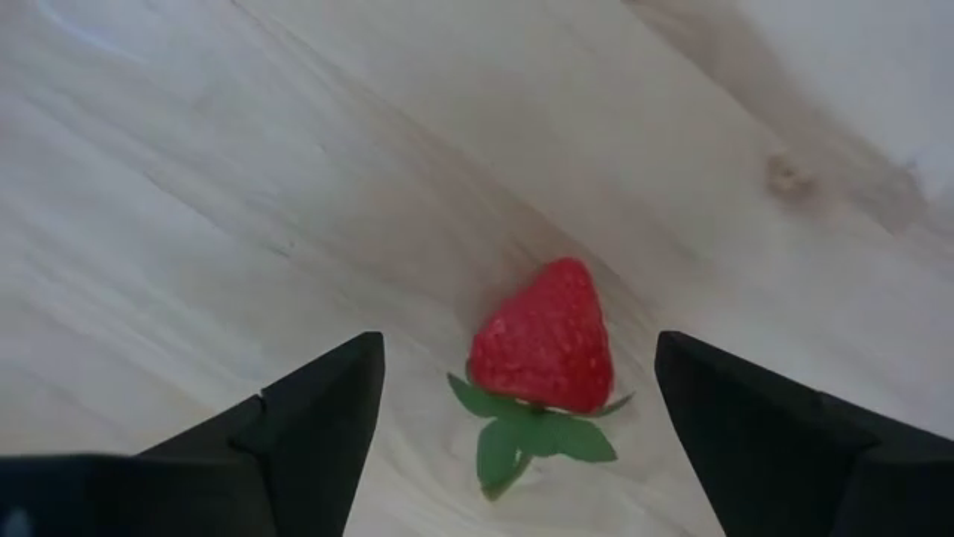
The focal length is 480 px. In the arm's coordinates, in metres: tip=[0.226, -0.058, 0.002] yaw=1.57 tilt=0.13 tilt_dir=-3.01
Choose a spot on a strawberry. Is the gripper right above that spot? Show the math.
Strawberry: pixel (543, 342)
Where the gripper would land: (525, 357)
Error right in the image ≈ 0.003 m
Error up in the image ≈ 0.008 m
Image right, in the arm's axes = (cos(yaw), sin(yaw)) = (cos(1.57), sin(1.57)) = (0.001, 1.000)
Image up, in the arm's axes = (-sin(yaw), cos(yaw)) = (-1.000, 0.001)
Move = error right * image right + error up * image up = 0.003 * (0.001, 1.000) + 0.008 * (-1.000, 0.001) = (-0.008, 0.003) m
Target = tip + move = (0.226, -0.058) + (-0.008, 0.003) = (0.218, -0.055) m
Distance to move = sqrt((-0.008)^2 + 0.003^2) = 0.009 m
Lined up (within 0.02 m)? 0.009 < 0.02, so yes
